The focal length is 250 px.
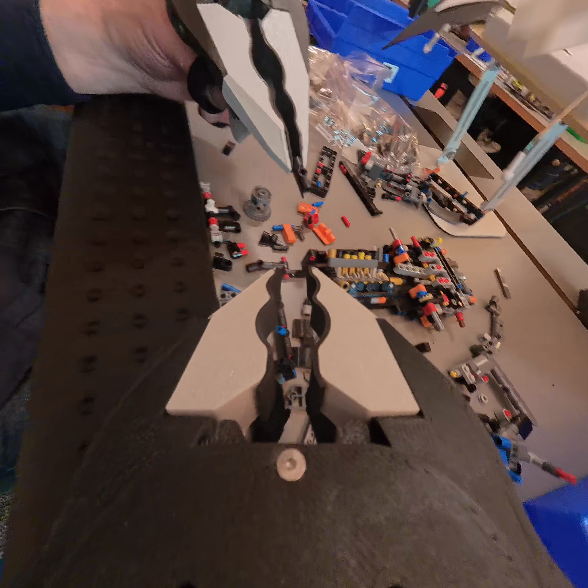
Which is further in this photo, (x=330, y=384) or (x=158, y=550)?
(x=330, y=384)

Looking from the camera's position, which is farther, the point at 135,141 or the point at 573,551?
the point at 135,141

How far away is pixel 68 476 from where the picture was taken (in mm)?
113

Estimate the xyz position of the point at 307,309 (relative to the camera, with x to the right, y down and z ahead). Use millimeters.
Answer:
(11, 13, 212)

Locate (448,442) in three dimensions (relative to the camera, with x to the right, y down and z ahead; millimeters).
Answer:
(36, 34, 57)

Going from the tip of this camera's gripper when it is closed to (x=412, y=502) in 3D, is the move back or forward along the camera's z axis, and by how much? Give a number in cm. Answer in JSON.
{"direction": "back", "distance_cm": 10.8}

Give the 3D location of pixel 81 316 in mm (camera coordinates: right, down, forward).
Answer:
(-126, 13, 146)

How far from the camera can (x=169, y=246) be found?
18.4 cm

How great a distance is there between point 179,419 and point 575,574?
260 millimetres

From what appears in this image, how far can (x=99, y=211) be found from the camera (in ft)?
0.59

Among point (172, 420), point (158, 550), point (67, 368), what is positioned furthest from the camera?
point (67, 368)

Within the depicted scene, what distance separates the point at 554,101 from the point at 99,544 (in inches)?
17.67

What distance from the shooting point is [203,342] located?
3.28 inches

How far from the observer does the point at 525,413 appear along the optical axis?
0.22 m

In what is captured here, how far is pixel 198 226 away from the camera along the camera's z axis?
20.2 centimetres

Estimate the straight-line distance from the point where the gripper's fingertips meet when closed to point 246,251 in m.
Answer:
0.09

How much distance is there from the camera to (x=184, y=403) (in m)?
0.06

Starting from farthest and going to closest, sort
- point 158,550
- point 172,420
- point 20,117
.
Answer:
point 20,117
point 172,420
point 158,550

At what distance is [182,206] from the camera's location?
20.6 cm

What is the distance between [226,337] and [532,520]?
256 mm

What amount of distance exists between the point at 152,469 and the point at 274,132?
7.20 inches

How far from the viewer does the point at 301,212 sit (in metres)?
0.28

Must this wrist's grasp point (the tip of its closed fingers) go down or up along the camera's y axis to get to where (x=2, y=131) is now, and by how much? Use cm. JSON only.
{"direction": "up", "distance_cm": 16.3}

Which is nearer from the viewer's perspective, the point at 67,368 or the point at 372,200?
the point at 67,368

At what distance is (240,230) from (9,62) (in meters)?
0.22

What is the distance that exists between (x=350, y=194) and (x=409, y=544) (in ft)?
1.13

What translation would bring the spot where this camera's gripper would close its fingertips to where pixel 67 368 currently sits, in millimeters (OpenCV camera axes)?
(-122, 55, -20)
